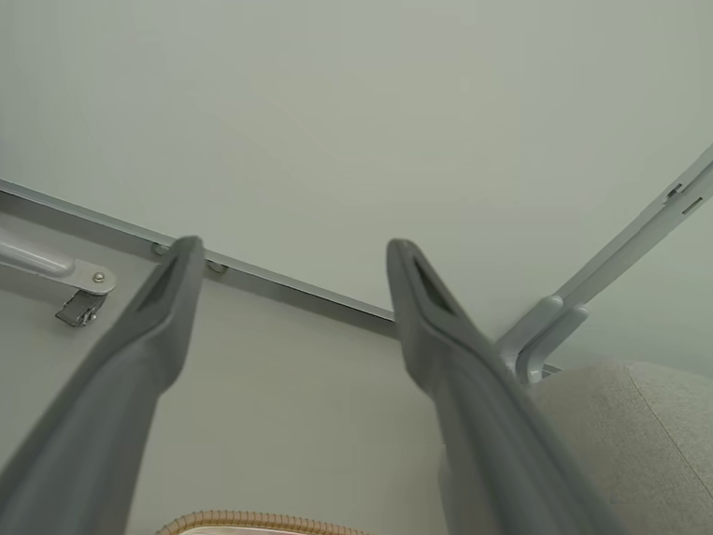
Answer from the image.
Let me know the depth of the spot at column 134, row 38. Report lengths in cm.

Around 48 centimeters

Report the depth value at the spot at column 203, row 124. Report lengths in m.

Around 0.57 meters

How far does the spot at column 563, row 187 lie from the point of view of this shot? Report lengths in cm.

Around 73 centimeters

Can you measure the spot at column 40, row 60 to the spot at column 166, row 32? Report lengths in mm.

Around 164 millimeters

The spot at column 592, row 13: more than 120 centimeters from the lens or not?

No

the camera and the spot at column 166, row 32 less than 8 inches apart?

No

